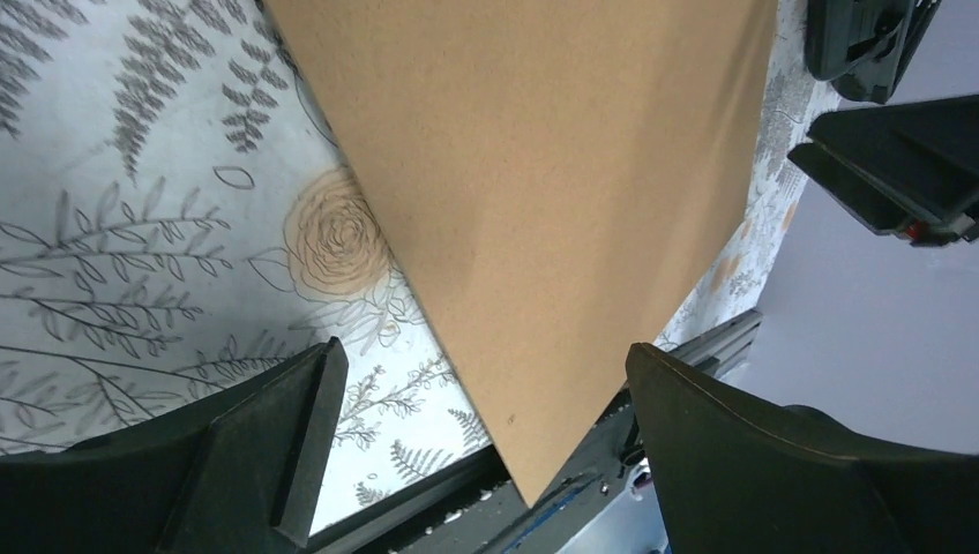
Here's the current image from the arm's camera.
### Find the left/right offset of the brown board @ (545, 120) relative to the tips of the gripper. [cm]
Right by 2.2 cm

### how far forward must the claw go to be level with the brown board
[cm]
Roughly 8.6 cm

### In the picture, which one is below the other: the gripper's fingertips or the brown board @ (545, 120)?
The gripper's fingertips

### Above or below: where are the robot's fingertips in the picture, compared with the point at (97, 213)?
Below

